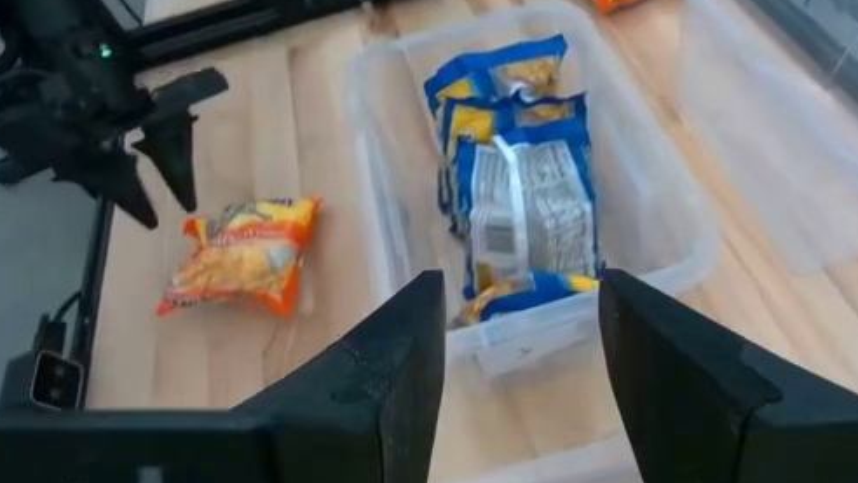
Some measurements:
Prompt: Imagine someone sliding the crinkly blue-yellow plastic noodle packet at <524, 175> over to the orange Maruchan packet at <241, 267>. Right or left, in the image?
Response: Left

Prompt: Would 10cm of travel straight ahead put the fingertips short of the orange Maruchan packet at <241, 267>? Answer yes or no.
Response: Yes

